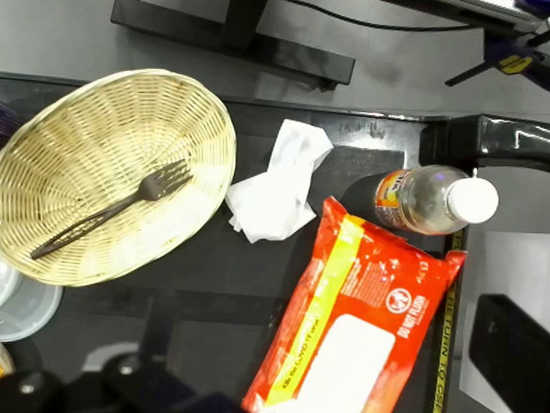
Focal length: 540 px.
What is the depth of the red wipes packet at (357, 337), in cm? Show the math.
Real size ≈ 13.2 cm
Endpoints: (286, 308), (414, 361)
Size in pixels = √((414 - 286)² + (361 - 308)²) = 139 px
Depth = focal length · real size / size in pixels = 540 · 13.2 / 139 = 51.3 cm
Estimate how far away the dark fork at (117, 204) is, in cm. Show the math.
Real size ≈ 14.8 cm
Endpoints: (49, 239), (188, 169)
Size in pixels = √((188 - 49)² + (239 - 169)²) = 156 px
Depth = focal length · real size / size in pixels = 540 · 14.8 / 156 = 51.2 cm
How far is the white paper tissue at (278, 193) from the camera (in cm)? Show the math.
Real size ≈ 12.8 cm
Endpoints: (245, 234), (326, 135)
Size in pixels = √((326 - 245)² + (234 - 135)²) = 128 px
Depth = focal length · real size / size in pixels = 540 · 12.8 / 128 = 54.0 cm
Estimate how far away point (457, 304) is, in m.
0.554
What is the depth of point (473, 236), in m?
0.605
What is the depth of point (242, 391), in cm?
55.9
